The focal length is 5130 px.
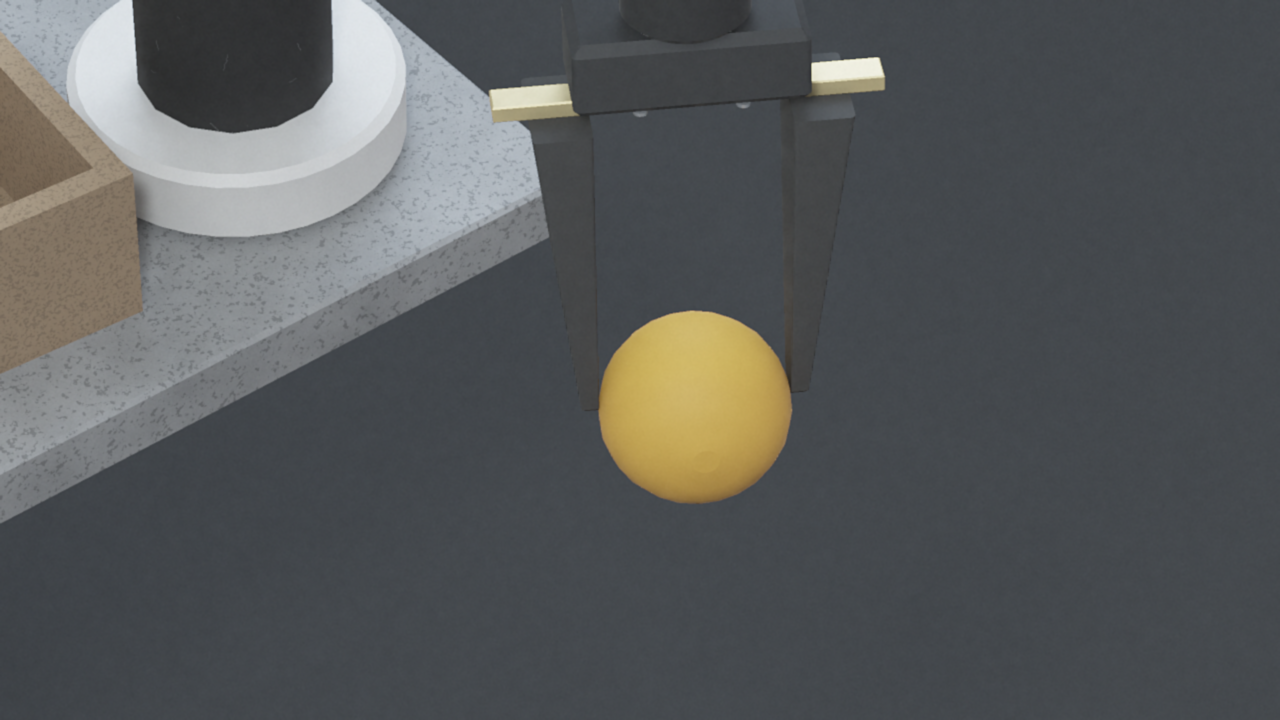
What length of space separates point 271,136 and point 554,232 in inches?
17.50

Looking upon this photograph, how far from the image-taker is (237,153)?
2.115m

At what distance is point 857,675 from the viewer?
2.842 meters

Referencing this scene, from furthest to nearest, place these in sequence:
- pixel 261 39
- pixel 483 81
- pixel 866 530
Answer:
pixel 483 81 > pixel 866 530 > pixel 261 39

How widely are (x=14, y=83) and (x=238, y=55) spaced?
9.2 cm

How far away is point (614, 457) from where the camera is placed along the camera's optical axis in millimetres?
1756

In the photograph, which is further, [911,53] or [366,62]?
[911,53]

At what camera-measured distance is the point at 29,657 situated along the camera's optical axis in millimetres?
2843

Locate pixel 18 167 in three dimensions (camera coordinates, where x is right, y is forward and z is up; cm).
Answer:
(-25.7, 211.9, 7.9)

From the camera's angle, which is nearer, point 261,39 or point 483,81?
point 261,39

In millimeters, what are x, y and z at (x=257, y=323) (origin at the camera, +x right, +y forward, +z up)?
(-156, 2092, 15)

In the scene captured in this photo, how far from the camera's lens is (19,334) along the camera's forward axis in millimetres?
2061

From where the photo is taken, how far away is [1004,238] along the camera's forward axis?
3105 mm

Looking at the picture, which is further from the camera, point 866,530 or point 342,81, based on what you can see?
point 866,530

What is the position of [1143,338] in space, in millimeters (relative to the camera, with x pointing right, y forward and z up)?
(298, 3043, 13)

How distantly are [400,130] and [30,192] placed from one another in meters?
0.158

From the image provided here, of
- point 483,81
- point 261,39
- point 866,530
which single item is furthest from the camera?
point 483,81

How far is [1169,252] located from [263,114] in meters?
1.088

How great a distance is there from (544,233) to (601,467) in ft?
2.611

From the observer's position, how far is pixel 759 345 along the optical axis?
175.1 centimetres

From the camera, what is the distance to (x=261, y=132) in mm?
2124

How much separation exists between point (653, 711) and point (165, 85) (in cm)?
79.1

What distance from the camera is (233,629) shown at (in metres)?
2.861
